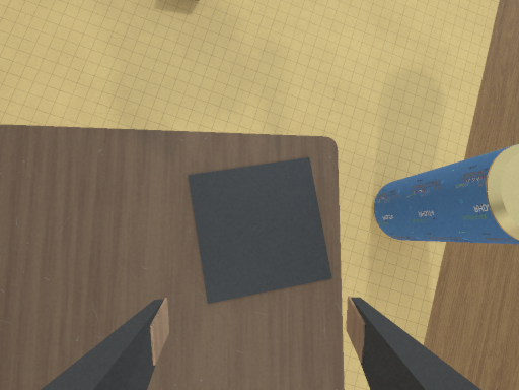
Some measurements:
I need to know which of the tile @ (258, 229) and the spot at (372, 204) is closer to the gripper fingertips. the tile @ (258, 229)
Report the distance the can lies ahead of the fingertips along the gripper's heading. 6.7 centimeters
What's the approach-axis offset to the spot at (7, 206) from the fingertips? 13.5 centimeters
How far is the can laterally from where the fingertips are? right: 11.5 centimeters
Along the gripper's own up/down axis, how far is the spot at (7, 206) from the gripper's pointing line? up: 1.3 centimeters
How far left or right should I steer the arm to line up with the spot at (318, 288)? right: 5.2 centimeters
